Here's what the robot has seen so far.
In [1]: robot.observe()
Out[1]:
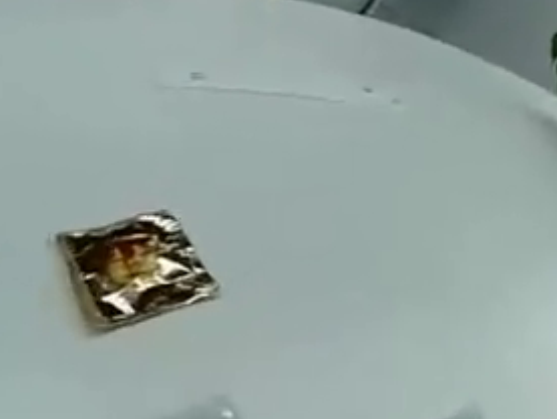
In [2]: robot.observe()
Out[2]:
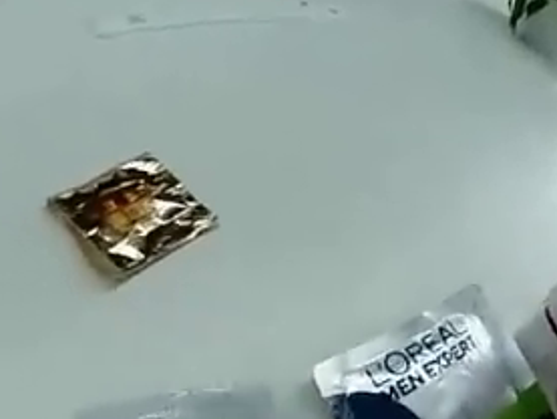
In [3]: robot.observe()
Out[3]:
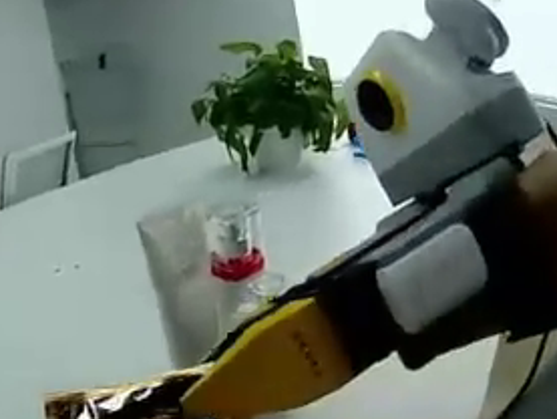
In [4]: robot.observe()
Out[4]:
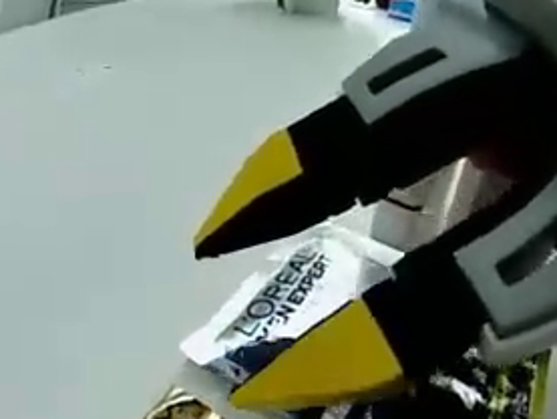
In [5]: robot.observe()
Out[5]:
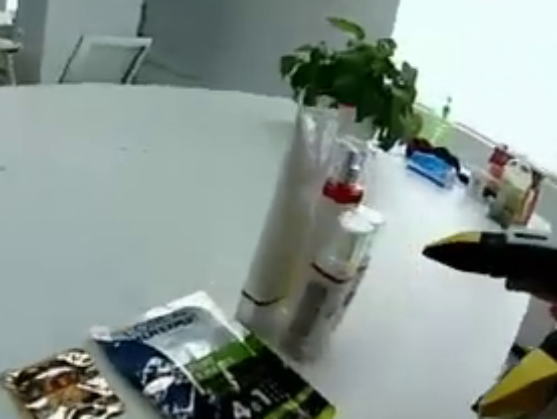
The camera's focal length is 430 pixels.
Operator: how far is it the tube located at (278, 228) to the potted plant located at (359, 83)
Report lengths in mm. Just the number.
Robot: 772
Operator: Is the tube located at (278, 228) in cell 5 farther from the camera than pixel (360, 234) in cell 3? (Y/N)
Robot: N
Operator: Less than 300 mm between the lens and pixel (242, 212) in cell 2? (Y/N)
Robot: Y
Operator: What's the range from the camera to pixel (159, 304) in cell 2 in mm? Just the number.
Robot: 168
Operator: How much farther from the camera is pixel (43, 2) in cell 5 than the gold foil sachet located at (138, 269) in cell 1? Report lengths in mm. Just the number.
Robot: 2075
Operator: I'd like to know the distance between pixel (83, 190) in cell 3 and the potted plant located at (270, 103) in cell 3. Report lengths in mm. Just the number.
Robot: 585
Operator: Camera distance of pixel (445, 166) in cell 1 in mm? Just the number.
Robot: 381
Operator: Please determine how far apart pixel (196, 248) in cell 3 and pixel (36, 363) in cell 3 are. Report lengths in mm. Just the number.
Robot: 269
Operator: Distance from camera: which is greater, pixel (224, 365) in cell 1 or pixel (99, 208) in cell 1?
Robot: pixel (99, 208) in cell 1
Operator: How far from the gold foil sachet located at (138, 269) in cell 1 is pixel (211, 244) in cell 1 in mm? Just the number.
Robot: 42
